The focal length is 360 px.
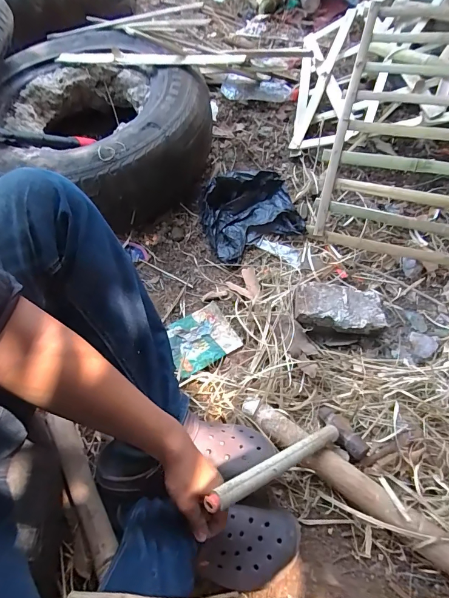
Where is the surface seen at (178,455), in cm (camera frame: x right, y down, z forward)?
(-5.4, 18.5, 43.0)

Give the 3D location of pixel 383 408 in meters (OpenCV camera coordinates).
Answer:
(0.274, 0.188, 0.608)

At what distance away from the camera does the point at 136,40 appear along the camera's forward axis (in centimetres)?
92.3

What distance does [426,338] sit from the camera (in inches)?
27.01

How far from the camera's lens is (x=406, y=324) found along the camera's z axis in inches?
28.15

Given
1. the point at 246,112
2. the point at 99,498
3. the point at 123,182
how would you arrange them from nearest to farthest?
the point at 99,498
the point at 123,182
the point at 246,112

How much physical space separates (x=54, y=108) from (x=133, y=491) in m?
0.932

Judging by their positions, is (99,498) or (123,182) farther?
(123,182)

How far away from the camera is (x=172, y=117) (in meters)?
0.754

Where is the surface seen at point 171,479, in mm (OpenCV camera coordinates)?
(-62, 214, 430)

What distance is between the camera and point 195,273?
799 mm

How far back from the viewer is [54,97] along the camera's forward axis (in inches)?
37.07

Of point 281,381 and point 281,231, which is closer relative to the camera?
point 281,381

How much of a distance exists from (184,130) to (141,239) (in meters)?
0.265

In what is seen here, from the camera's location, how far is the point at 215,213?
32.12 inches

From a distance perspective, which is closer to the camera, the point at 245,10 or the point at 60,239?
the point at 60,239

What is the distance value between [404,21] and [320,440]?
1079mm

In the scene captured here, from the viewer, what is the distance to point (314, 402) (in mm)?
643

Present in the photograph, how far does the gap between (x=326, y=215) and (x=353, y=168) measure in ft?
0.598

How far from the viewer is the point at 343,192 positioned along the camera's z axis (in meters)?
0.871

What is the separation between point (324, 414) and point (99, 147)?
641 millimetres

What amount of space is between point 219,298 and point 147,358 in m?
0.264

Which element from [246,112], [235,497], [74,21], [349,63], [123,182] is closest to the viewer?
[235,497]
